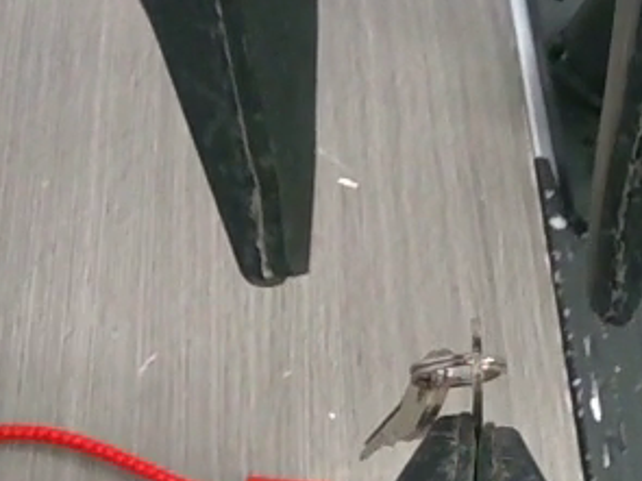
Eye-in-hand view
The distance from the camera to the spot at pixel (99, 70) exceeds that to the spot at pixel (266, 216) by 0.308 m.
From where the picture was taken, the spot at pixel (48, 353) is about 0.350 m away.
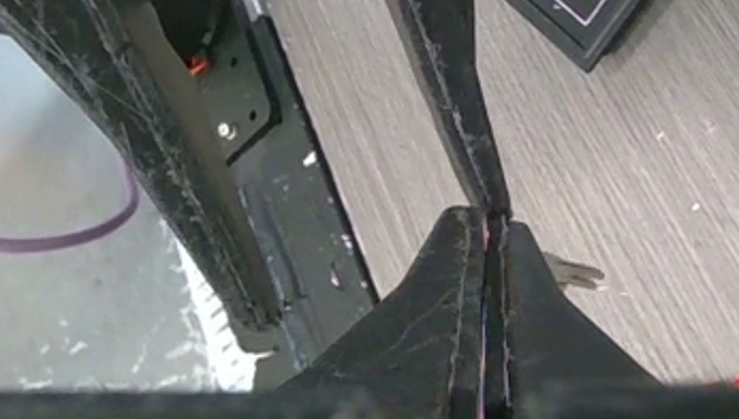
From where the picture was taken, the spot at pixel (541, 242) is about 0.422 m away.
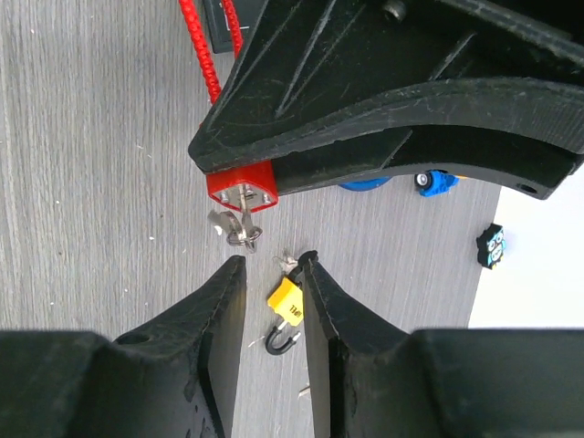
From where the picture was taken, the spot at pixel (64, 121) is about 0.275 m away.
